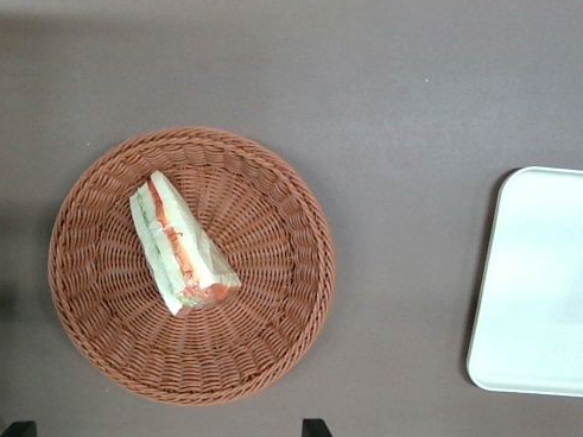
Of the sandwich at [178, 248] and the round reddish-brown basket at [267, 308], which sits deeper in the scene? round reddish-brown basket
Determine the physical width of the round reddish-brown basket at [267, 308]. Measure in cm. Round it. 29
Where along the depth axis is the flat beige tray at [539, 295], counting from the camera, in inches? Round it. 21
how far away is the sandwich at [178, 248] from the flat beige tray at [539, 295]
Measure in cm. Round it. 42
